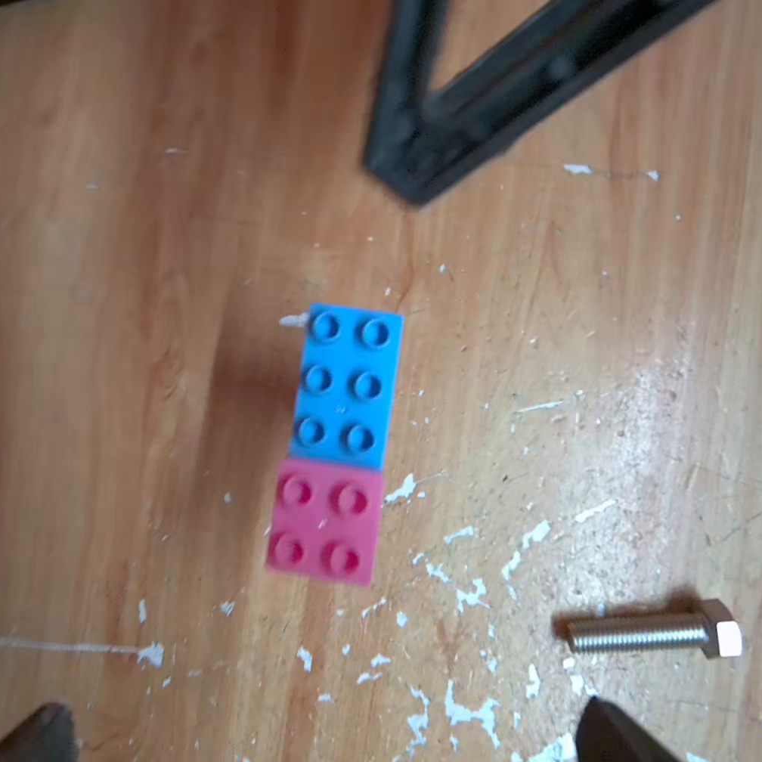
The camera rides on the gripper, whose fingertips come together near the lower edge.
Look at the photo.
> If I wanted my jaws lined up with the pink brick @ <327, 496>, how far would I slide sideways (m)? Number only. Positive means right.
+0.003
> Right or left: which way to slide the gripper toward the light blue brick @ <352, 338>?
right
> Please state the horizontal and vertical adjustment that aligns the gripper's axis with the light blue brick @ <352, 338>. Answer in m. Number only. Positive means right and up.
[+0.011, +0.042]
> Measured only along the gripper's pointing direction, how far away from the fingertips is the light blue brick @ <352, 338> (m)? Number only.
0.094
